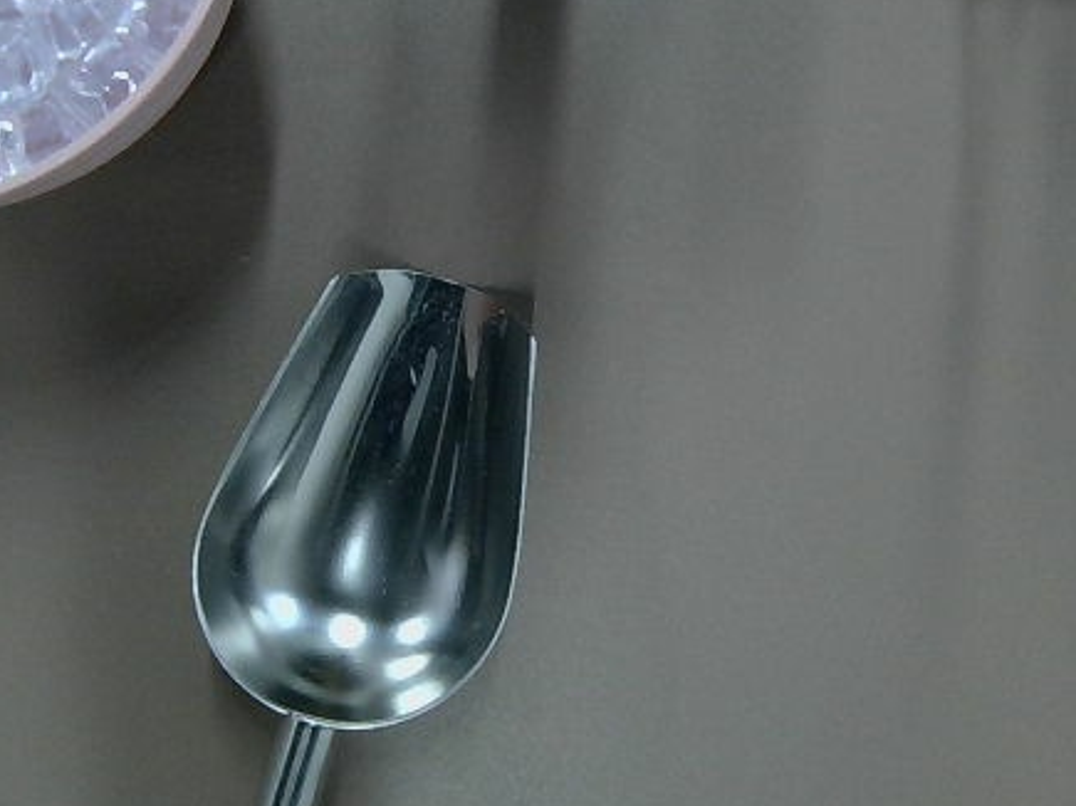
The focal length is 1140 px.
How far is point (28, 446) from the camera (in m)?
0.367
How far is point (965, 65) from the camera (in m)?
0.375
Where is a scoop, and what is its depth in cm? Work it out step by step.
Location: (374, 508)
Edge pixels: (204, 632), (485, 657)
Apparent span = √((485 - 204)² + (657 - 632)²) = 282 px
Real span ≈ 8.4 cm
Distance = focal length · real span / apparent span = 1140 · 8.4 / 282 = 34.0 cm
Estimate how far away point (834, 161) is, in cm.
37.4
